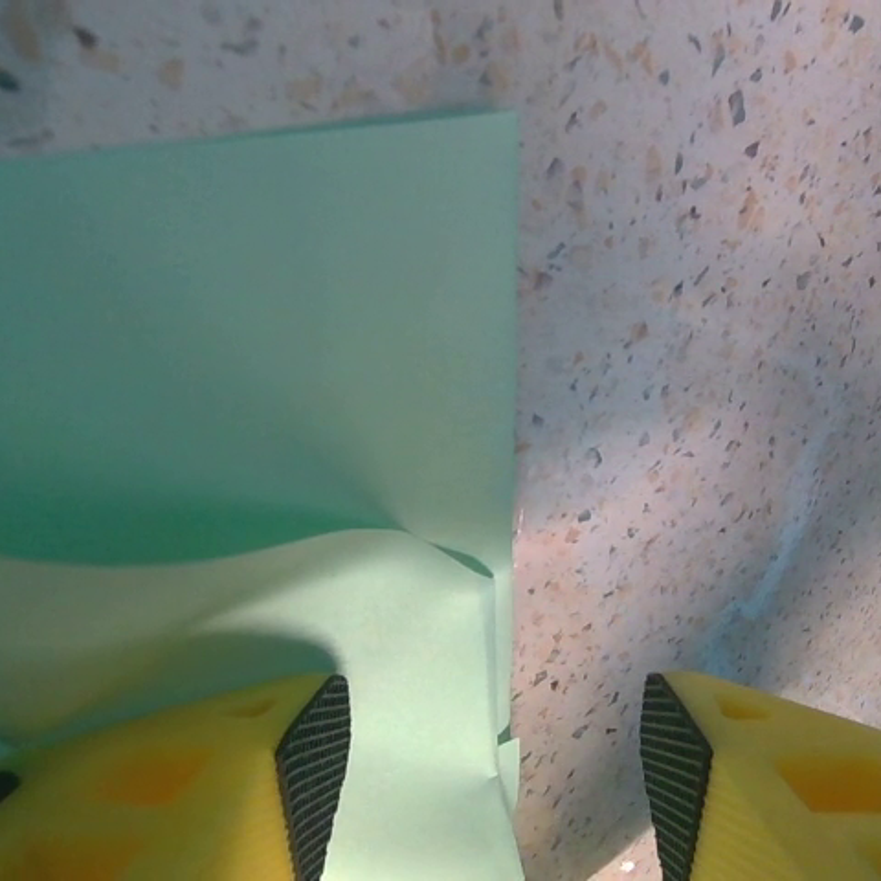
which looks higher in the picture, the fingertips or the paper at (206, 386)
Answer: The paper at (206, 386).
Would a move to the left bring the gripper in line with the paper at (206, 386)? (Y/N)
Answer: Y.
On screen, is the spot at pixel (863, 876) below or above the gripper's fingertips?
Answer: Below.
